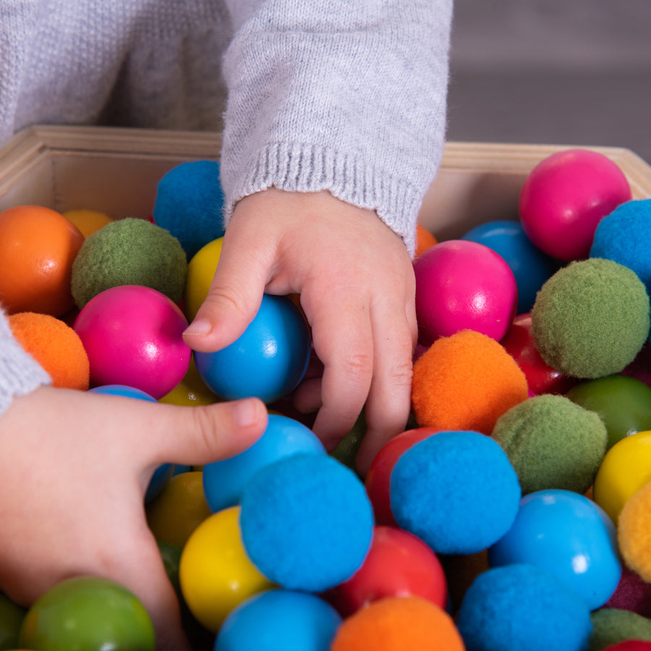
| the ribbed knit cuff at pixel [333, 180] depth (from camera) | 0.40 meters |
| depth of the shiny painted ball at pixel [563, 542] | 0.31 meters |
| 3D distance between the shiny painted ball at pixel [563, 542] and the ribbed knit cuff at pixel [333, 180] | 0.16 meters |
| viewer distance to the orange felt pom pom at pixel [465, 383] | 0.37 meters |
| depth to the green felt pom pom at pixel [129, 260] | 0.41 meters |
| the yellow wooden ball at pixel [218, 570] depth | 0.30 meters |
